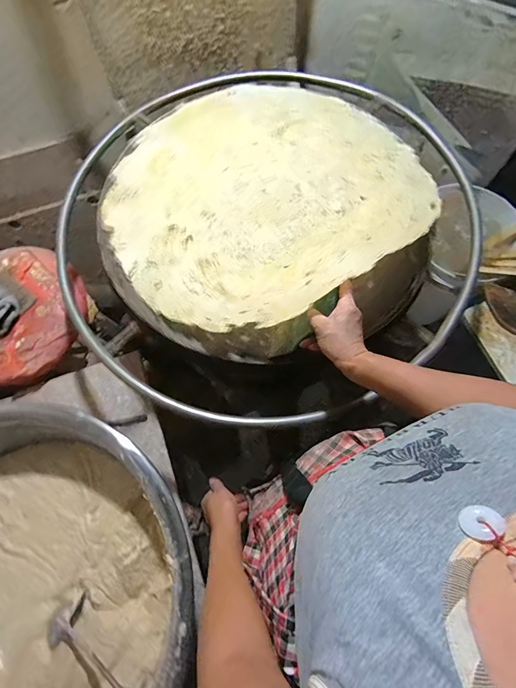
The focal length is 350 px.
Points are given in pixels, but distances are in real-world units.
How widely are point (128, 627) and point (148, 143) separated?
0.912 meters

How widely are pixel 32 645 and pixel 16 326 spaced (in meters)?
0.595

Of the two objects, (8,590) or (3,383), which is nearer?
(8,590)

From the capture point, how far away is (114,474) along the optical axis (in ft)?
2.220

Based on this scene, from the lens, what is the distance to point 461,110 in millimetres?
867

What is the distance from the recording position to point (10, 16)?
70.4 centimetres

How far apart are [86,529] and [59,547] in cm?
5.4

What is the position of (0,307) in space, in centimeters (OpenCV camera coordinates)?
(-54.2, -7.8, 72.9)

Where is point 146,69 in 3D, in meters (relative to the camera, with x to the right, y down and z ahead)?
(-0.273, -0.670, 0.845)

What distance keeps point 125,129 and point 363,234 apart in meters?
0.609

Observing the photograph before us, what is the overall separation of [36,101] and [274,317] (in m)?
0.862

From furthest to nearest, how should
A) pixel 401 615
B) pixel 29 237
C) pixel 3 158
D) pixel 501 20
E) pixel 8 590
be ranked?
pixel 29 237
pixel 3 158
pixel 501 20
pixel 8 590
pixel 401 615

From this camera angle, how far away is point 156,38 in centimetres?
80.3

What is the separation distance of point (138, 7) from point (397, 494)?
1040 mm

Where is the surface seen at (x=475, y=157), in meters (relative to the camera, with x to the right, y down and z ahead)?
(0.590, -0.506, 0.940)

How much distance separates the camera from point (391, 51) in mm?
845

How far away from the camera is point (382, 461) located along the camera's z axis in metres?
0.268

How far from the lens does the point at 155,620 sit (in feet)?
1.973

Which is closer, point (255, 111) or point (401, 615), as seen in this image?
point (401, 615)

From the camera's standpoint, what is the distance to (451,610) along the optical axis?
7.06 inches

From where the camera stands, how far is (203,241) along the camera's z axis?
25.23 inches

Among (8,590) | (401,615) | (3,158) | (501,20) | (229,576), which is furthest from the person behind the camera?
(3,158)
